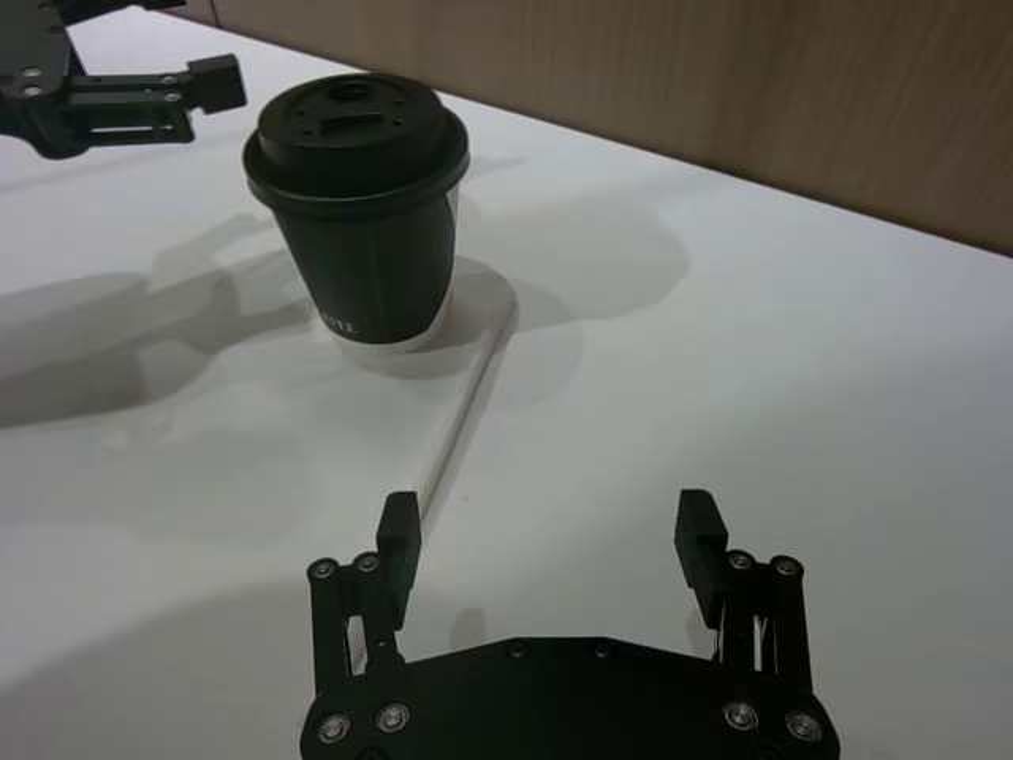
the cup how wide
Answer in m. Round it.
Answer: 0.08m
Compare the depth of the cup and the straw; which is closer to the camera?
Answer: The cup
